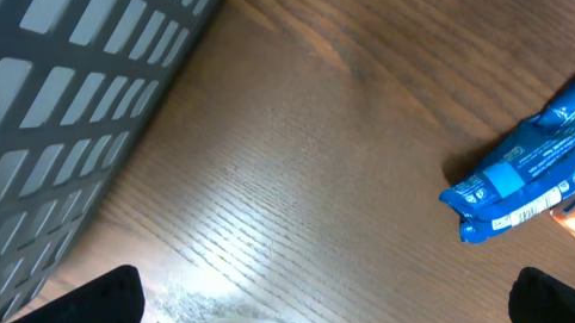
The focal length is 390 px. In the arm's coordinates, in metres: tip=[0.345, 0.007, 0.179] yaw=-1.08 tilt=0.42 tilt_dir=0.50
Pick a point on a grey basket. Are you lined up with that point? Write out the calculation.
Grey basket: at (75, 13)
Going straight down, the gripper lands at: (322, 187)
Gap right in the image ≈ -0.086 m
Gap up in the image ≈ 0.080 m
Image right, in the arm's axes = (cos(yaw), sin(yaw)) = (cos(-1.08), sin(-1.08)) = (0.471, -0.882)
Image up, in the arm's axes = (-sin(yaw), cos(yaw)) = (0.882, 0.471)
Move = gap right * image right + gap up * image up = -0.086 * (0.471, -0.882) + 0.080 * (0.882, 0.471) = (0.030, 0.114) m
Target = tip + move = (0.345, 0.007) + (0.030, 0.114) = (0.375, 0.121) m
Distance to move = sqrt(0.030^2 + 0.114^2) = 0.118 m
Lined up (within 0.02 m)? 0.118 >= 0.02, so no
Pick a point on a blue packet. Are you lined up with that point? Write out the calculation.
Blue packet: at (566, 147)
Going straight down, the gripper lands at: (322, 187)
Gap right in the image ≈ 0.161 m
Gap up in the image ≈ 0.032 m
Image right, in the arm's axes = (cos(yaw), sin(yaw)) = (cos(-1.08), sin(-1.08)) = (0.471, -0.882)
Image up, in the arm's axes = (-sin(yaw), cos(yaw)) = (0.882, 0.471)
Move = gap right * image right + gap up * image up = 0.161 * (0.471, -0.882) + 0.032 * (0.882, 0.471) = (0.104, -0.127) m
Target = tip + move = (0.345, 0.007) + (0.104, -0.127) = (0.449, -0.120) m
Distance to move = sqrt(0.104^2 + (-0.127)^2) = 0.164 m
Lined up (within 0.02 m)? 0.164 >= 0.02, so no
